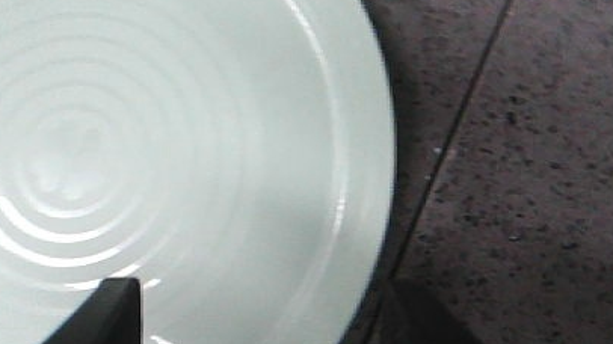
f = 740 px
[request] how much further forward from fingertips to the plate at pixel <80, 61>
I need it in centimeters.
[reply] 11 cm.
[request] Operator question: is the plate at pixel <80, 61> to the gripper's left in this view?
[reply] Yes.
